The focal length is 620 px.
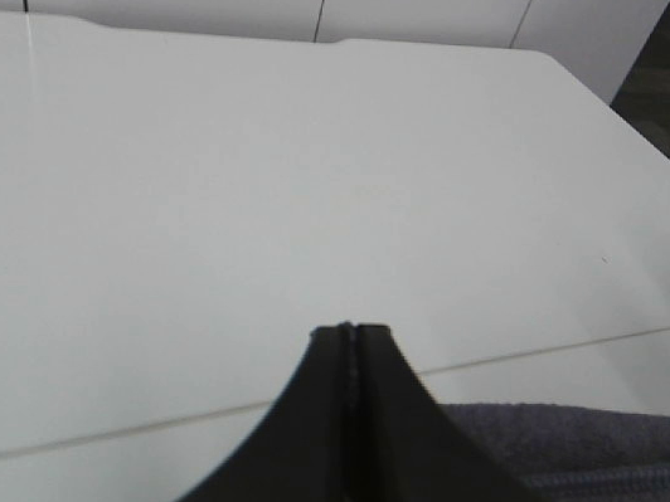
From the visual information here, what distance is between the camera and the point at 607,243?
2.327 ft

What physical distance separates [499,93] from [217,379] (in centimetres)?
66.1

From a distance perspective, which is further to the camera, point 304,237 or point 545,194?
point 545,194

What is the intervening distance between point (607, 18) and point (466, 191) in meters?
0.753

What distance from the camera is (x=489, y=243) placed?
2.169 ft

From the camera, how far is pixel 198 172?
2.098ft

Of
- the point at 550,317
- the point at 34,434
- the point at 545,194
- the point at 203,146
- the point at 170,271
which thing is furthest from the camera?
the point at 545,194

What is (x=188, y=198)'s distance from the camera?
23.92 inches

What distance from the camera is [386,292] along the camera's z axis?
574 mm

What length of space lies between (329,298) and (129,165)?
24.8 cm

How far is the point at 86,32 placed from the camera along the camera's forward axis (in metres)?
0.792

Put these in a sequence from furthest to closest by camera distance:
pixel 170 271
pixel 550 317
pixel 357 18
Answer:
pixel 357 18, pixel 550 317, pixel 170 271

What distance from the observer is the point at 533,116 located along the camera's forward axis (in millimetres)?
901

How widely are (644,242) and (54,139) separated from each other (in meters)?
0.659

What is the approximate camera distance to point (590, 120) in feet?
3.075

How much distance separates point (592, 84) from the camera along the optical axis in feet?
4.448

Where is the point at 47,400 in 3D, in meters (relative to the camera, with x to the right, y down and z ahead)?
(-0.193, 0.100, 0.434)

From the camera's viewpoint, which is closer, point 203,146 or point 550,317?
point 550,317

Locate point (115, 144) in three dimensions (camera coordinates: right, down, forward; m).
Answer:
(-0.227, -0.111, 0.644)

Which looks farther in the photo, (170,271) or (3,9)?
(3,9)

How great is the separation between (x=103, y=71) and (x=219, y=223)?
0.289 meters

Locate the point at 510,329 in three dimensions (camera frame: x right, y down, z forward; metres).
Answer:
(0.162, 0.071, 0.576)

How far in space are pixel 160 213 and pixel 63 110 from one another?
0.189m
